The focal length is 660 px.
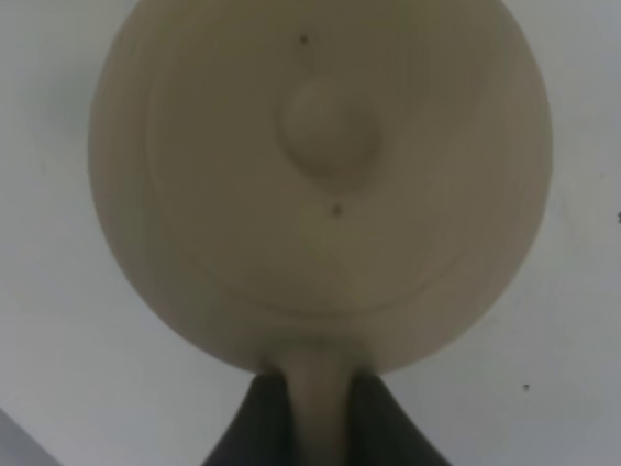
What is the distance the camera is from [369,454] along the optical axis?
0.10 m

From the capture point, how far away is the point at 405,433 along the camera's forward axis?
3.82 inches

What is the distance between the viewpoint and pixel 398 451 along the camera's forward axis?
92mm

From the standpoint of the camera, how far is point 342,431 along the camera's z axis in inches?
4.38
